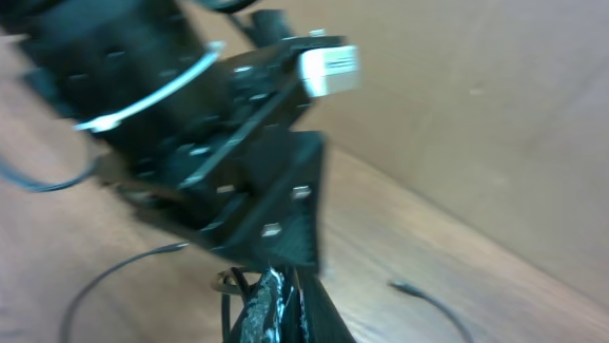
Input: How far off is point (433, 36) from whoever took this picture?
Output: Somewhere near 461 millimeters.
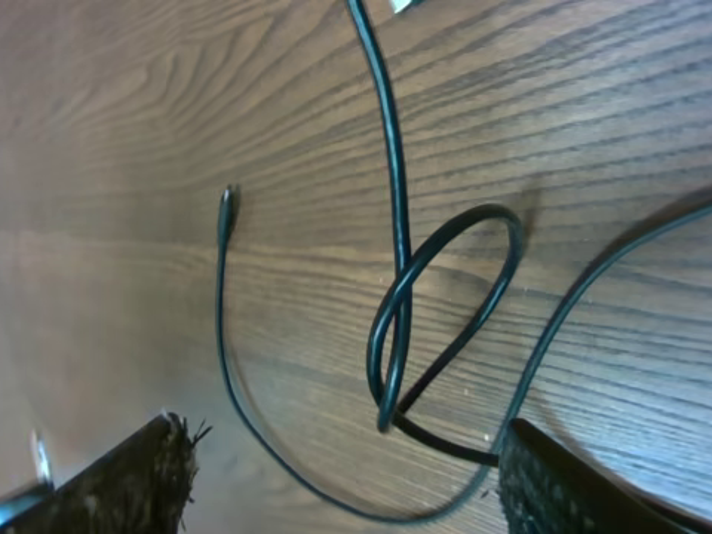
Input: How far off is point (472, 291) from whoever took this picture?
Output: Somewhere near 208 millimeters.
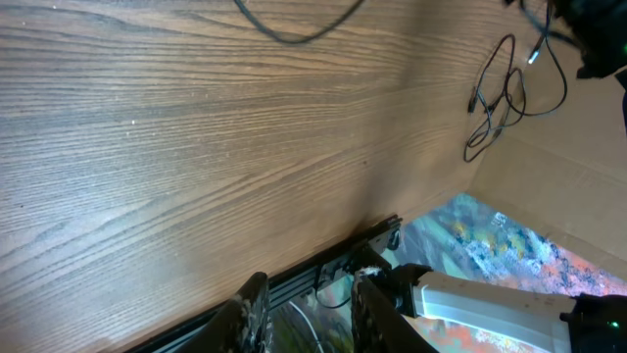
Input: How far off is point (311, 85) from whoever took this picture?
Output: Somewhere near 363 millimeters.
